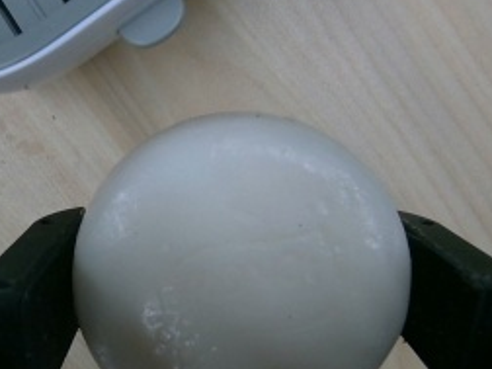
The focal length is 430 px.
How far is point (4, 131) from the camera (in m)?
0.163
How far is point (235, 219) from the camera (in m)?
0.072
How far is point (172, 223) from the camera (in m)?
0.072
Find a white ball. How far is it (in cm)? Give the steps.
Location: (243, 262)
Edges: (75, 275), (409, 275)
Size in the image = 409 − 75 = 334 px
Actual size ≈ 6.1 cm
Depth = focal length × actual size / size in the image = 430 × 6.1 / 334 = 7.9 cm
